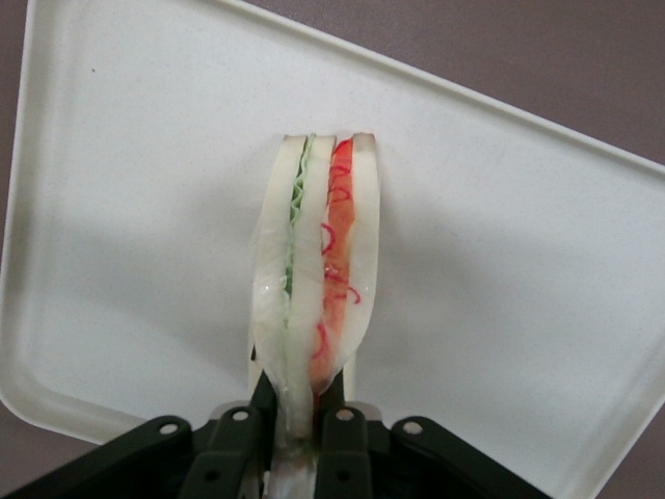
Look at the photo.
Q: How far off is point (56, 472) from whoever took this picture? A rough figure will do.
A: Around 0.09 meters.
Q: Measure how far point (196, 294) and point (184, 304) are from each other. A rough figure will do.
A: Roughly 0.01 meters in a straight line.
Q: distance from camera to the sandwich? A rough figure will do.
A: That's 0.14 meters.
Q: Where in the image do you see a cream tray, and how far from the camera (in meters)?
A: (136, 208), 0.22 meters
